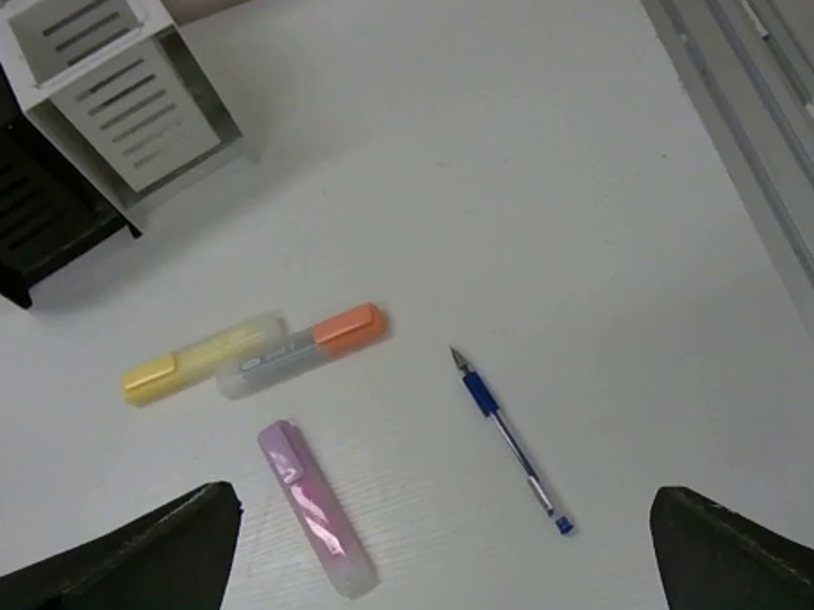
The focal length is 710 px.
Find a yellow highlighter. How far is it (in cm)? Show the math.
Position in the image: (186, 368)
Endpoints: (124, 392), (283, 325)
Size in pixels = √((283 − 124)² + (392 − 325)²) = 173 px
Actual size ≈ 11.7 cm
Distance from the camera = focal length × actual size ÷ size in pixels = 710 × 11.7 ÷ 173 = 48.0 cm
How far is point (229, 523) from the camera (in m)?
0.148
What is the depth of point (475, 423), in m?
0.429
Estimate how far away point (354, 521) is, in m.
0.422
